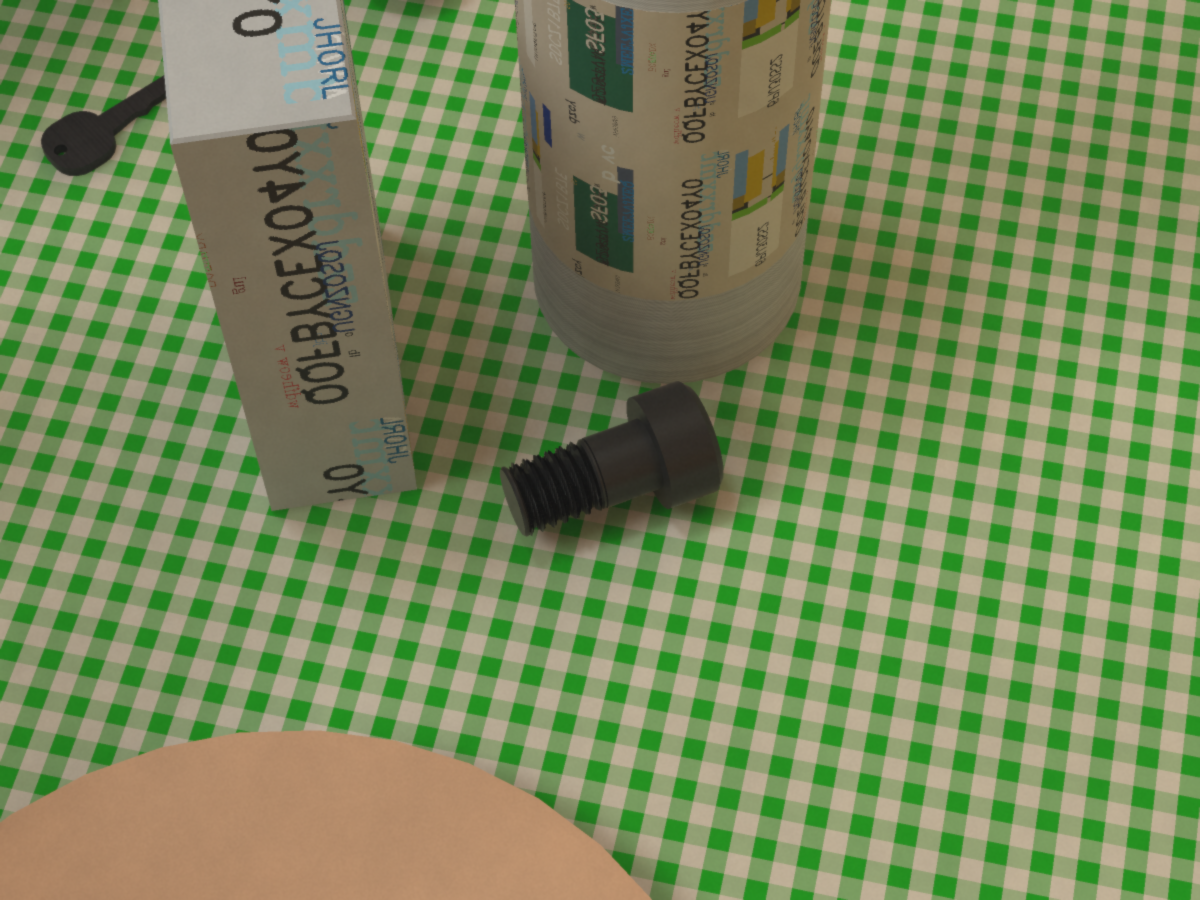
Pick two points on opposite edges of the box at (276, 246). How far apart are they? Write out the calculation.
Real size ≈ 4.0 cm
Endpoints: (202, 258), (379, 230)
Size in the image = √((379 − 202)² + (258 − 230)²) = 179 px
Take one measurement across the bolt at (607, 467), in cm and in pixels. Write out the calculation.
Real size ≈ 5.6 cm
Endpoints: (508, 504), (713, 429)
Size in the image = √((713 − 508)² + (504 − 429)²) = 218 px
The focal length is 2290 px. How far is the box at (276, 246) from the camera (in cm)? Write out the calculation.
Distance from the camera = focal length × real size ÷ size in the image = 2290 × 4.0 ÷ 179 = 51.2 cm
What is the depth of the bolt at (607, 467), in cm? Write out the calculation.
Distance from the camera = focal length × real size ÷ size in the image = 2290 × 5.6 ÷ 218 = 58.8 cm
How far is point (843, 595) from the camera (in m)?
0.595
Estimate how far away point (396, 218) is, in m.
0.660
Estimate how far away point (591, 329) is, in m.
0.618
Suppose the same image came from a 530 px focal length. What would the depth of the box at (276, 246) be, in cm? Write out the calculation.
Distance from the camera = focal length × real size ÷ size in the image = 530 × 4.0 ÷ 179 = 11.8 cm
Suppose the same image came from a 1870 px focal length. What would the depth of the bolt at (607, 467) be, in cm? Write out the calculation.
Distance from the camera = focal length × real size ÷ size in the image = 1870 × 5.6 ÷ 218 = 48.0 cm
